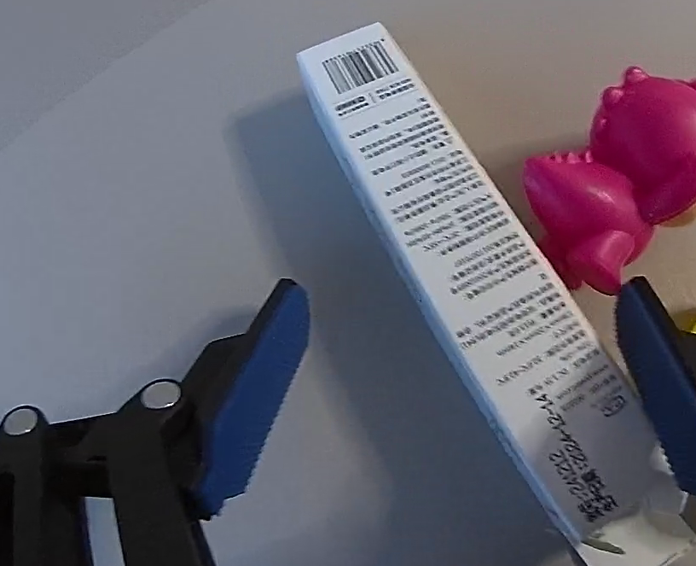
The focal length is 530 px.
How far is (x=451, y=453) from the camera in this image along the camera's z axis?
11.9 cm

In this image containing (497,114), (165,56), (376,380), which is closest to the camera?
(376,380)

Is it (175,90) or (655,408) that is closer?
(655,408)

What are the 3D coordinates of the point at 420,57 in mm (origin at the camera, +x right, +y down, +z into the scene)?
(23, -77, 168)

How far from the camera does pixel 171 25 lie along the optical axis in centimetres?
18.8

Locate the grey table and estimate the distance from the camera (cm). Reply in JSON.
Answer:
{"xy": [120, 221], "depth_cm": 15.4}

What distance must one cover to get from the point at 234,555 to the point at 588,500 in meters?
0.081

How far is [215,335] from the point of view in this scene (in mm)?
137

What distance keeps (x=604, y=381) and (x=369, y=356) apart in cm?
5.7

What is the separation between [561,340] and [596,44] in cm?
12.6

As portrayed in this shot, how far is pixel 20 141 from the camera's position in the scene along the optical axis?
173 millimetres

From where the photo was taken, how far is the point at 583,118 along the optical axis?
0.493 feet

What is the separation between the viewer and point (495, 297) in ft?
0.345

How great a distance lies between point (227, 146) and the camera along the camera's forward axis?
161 mm

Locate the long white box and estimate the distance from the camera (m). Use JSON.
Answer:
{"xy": [453, 271], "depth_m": 0.109}

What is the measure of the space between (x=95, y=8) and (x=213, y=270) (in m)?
0.110

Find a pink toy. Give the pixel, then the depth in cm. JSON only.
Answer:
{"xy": [633, 186], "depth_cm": 11.1}

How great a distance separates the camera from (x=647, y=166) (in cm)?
10.9

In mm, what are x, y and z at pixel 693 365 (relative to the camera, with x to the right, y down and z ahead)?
(57, 17, 75)

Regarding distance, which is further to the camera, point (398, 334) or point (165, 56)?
point (165, 56)
